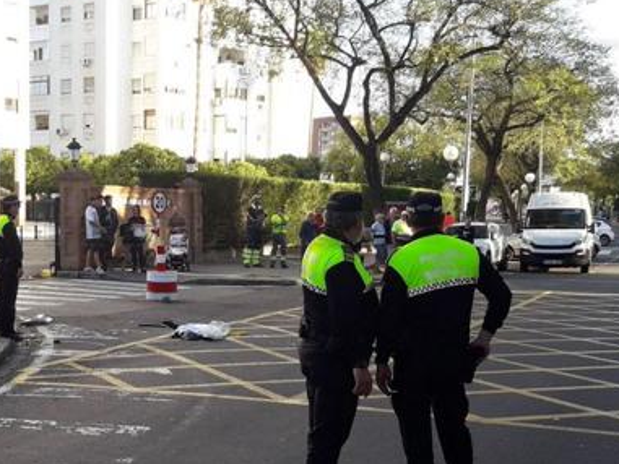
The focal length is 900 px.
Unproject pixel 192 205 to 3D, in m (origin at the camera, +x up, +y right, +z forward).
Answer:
(0.78, -3.39, 25.87)

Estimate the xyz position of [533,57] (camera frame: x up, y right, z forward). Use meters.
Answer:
(6.51, 8.32, 34.38)

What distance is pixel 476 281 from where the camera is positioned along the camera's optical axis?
16.8 feet

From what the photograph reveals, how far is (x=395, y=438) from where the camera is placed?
6900 mm

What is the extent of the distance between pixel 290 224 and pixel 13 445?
24.8 m

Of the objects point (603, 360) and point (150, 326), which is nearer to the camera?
point (603, 360)

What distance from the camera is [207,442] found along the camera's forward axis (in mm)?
6679

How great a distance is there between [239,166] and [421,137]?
11011mm

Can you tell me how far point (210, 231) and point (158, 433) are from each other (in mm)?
20500

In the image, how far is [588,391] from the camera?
894 cm

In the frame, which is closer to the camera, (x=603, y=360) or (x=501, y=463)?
(x=501, y=463)

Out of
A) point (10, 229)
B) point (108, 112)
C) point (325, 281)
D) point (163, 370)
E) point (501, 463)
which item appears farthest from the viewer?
point (108, 112)

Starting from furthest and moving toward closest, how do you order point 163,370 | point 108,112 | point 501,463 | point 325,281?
1. point 108,112
2. point 163,370
3. point 501,463
4. point 325,281

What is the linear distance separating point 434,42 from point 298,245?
9640mm

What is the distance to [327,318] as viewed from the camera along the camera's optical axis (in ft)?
15.7

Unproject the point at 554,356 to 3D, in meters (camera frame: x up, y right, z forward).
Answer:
(-1.50, 2.94, 11.11)

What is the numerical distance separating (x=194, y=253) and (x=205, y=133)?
41491 mm

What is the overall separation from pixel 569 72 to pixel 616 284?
11633 millimetres

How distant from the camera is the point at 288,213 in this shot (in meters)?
30.9

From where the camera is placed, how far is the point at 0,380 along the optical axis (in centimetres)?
904

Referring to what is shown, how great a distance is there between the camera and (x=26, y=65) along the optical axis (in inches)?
1656

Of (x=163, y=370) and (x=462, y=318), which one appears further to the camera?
(x=163, y=370)

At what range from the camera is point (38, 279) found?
2060 cm
